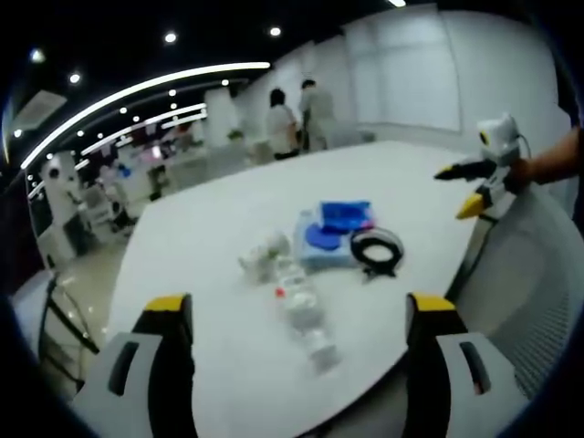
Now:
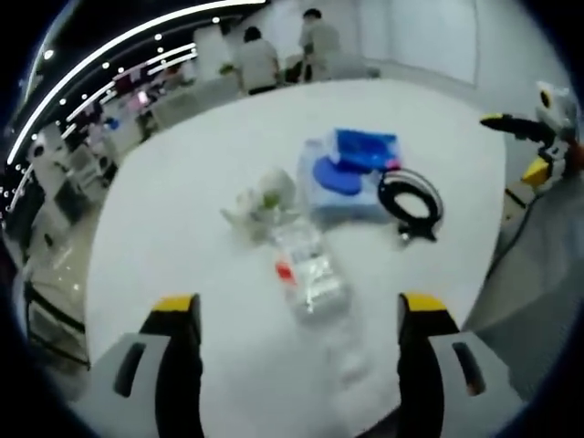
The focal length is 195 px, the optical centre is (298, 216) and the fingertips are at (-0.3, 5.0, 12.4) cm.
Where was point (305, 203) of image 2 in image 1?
[297, 256]
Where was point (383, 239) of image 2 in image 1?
[353, 278]
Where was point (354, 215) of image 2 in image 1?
[332, 264]
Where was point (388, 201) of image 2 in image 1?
[358, 252]
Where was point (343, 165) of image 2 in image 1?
[326, 229]
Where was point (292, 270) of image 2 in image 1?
[285, 290]
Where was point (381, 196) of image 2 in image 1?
[353, 249]
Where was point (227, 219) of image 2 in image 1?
[242, 266]
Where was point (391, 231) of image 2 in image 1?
[359, 272]
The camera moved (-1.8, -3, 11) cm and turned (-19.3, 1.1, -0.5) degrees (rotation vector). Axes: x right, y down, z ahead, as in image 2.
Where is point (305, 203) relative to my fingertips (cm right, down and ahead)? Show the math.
Match in image 1: (297, 256)
Lens distortion: too large to triangulate
Depth by eye ≈ 25.7 cm
Right of the camera = (x - centre x) × depth / focal length = (305 - 298) × 25.7 / 195 = 0.9 cm
Down from the camera = (y - centre y) × depth / focal length = (203 - 216) × 25.7 / 195 = -1.7 cm
From the fingertips = (right, down, depth) - fingertips = (0.9, -1.7, 25.7) - (-0.3, 5.0, 12.4) = (1.2, -6.7, 13.3) cm
Would closing now pinch that exact spot? no
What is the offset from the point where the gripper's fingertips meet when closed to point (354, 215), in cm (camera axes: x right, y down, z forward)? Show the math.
Match in image 1: (332, 264)
Lens distortion: small
With the camera's turn undone = (332, 264) rotated by (19.3, -1.1, 0.5) degrees = (327, 198)
Parallax in x = 327 - 354 = -27 px
Pixels from centre = 327 - 298 = 29 px
Depth = (focal length × move right - pixels from centre × move ahead) / parallax = (195 × (-1.8) - 29 × 11) / (-27) = (-351 - 319) / (-27) = -670 / (-27) = 24.8 cm
Right of the camera ≈ 7.4 cm
Down from the camera ≈ -0.1 cm
From the fingertips = (right, down, depth) - fingertips = (7.4, -0.1, 24.8) - (-0.3, 5.0, 12.4) = (7.7, -5.1, 12.4) cm
Would closing now pinch that exact spot? no
